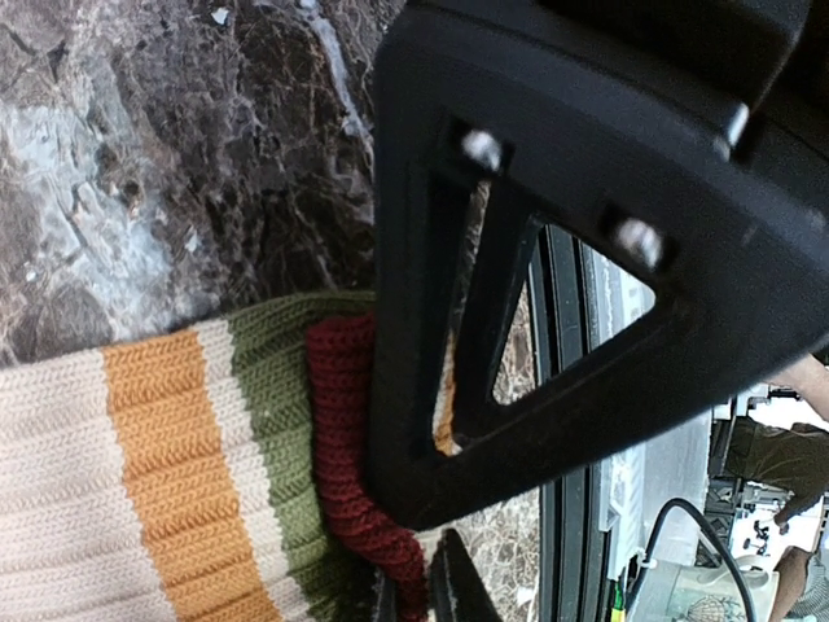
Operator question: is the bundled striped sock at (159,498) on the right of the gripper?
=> Nope.
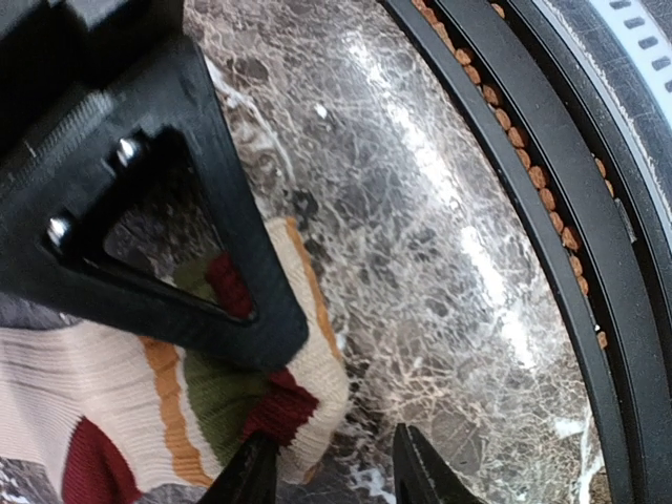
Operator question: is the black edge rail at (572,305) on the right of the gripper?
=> Yep.
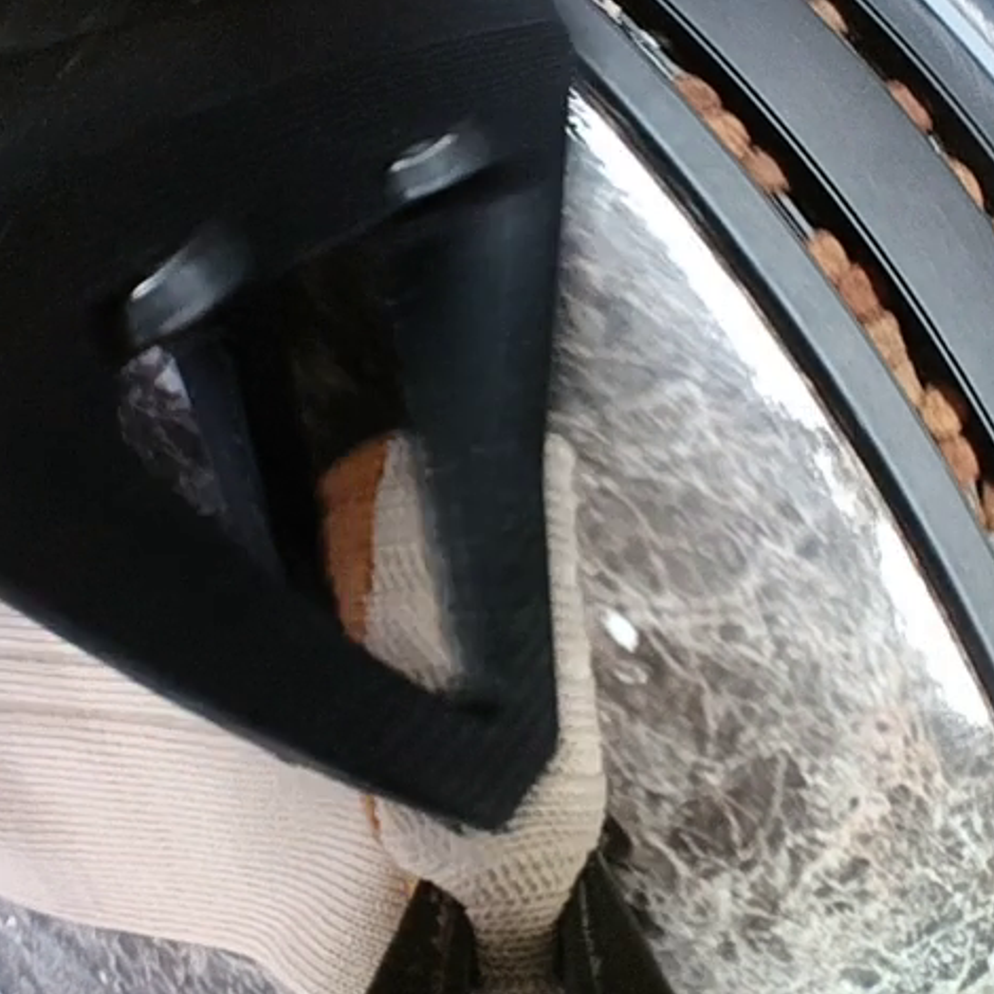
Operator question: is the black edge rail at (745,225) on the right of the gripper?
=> Yep.
